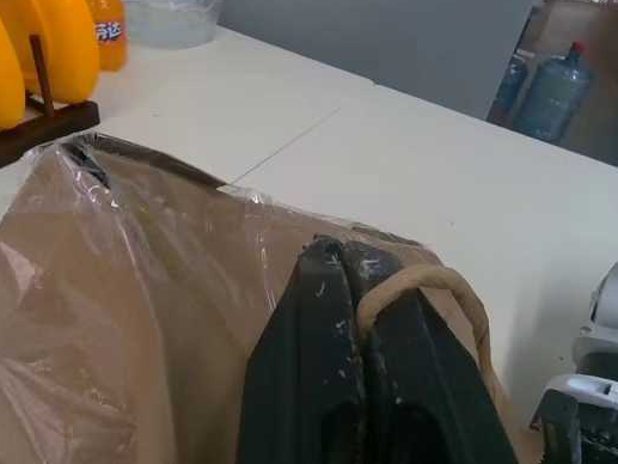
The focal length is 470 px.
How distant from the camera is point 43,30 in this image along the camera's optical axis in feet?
1.217

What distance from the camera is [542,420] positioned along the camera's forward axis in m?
0.198

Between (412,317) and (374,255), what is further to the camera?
(374,255)

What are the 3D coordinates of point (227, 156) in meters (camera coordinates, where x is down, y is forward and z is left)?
(-0.073, 0.456, 0.079)

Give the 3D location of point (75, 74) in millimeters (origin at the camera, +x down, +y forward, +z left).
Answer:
(-136, 400, 202)

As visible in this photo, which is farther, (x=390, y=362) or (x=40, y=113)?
(x=40, y=113)

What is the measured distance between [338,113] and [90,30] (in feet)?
0.941

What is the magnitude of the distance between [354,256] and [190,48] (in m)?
0.662

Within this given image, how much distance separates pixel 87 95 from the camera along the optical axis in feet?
1.410

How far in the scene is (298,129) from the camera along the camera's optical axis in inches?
20.32

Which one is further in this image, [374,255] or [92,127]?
[92,127]

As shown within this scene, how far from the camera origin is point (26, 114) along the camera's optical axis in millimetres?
454

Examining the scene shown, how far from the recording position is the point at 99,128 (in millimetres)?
464

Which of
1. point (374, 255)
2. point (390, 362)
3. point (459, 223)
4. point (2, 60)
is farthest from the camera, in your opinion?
point (459, 223)

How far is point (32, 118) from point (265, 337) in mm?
453

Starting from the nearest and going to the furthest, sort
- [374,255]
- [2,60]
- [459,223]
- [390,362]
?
[390,362] < [374,255] < [2,60] < [459,223]

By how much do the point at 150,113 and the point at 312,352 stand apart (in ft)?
1.612

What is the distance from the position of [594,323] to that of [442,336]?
8.67 inches

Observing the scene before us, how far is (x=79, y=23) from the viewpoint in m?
0.365

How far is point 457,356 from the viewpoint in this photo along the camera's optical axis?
0.212 ft

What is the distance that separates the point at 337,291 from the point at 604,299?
223 mm

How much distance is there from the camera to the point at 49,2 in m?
0.352

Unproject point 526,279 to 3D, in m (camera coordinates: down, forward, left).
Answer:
(0.037, 0.374, -0.170)
